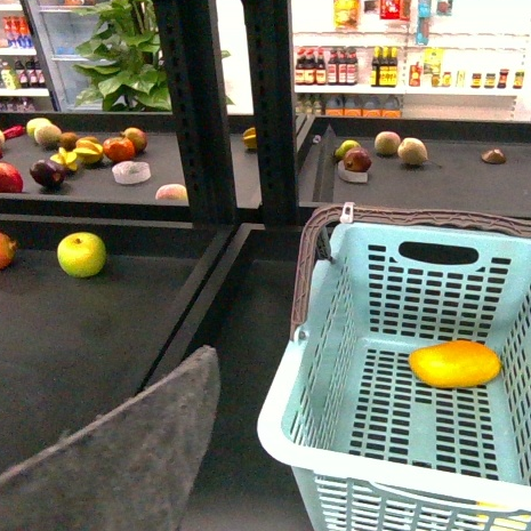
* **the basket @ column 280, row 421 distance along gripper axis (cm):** 17
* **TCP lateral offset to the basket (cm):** left by 5
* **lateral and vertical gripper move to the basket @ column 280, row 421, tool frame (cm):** left by 5; down by 22
